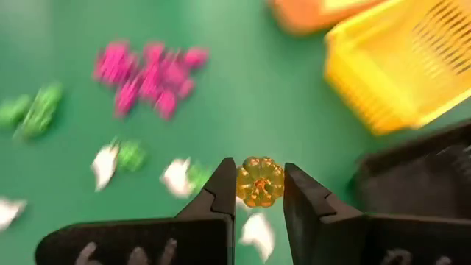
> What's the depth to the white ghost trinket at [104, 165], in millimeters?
around 217 mm
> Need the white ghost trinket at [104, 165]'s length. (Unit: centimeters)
around 3.8 cm
